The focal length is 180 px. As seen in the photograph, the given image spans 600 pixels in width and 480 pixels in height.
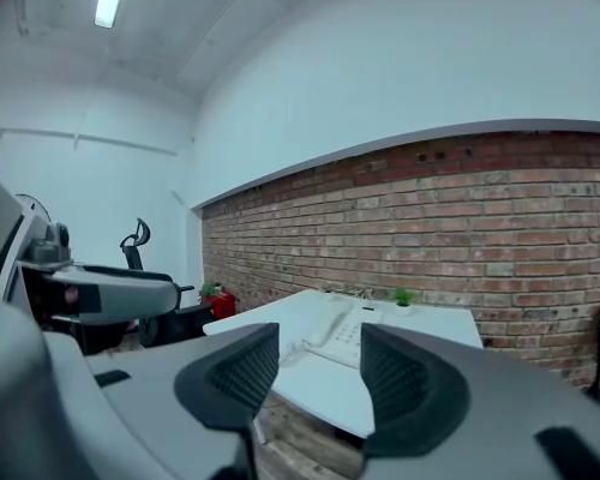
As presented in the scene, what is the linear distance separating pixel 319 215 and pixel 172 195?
1934mm

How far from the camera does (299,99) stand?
0.862 meters

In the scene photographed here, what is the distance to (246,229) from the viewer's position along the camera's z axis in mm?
1426

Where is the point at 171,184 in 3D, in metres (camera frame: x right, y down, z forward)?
(-1.555, -0.654, 1.911)

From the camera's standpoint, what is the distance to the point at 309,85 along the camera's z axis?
818mm

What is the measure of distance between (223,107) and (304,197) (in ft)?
4.668

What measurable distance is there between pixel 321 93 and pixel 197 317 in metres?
1.484

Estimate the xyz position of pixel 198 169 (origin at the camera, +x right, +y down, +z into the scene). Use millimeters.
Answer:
(-1144, -773, 1842)

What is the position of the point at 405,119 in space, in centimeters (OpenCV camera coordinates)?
(37.8, -44.7, 52.6)

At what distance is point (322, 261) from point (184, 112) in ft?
8.776

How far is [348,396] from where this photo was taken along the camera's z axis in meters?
0.267

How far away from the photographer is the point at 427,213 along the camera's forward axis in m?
0.610

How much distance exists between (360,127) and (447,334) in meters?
0.802

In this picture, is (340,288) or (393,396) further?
(340,288)

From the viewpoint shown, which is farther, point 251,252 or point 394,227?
point 251,252

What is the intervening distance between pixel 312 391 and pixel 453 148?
2.967 ft

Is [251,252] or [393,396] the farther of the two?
[251,252]

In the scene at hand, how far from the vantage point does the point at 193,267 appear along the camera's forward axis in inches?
80.64

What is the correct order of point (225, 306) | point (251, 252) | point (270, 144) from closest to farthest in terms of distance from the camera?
point (270, 144) < point (251, 252) < point (225, 306)

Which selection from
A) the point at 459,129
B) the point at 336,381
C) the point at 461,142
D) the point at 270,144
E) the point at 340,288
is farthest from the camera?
the point at 270,144

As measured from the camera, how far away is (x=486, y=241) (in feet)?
1.523

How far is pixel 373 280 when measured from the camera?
0.762 metres

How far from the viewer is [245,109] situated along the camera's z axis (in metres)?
1.230
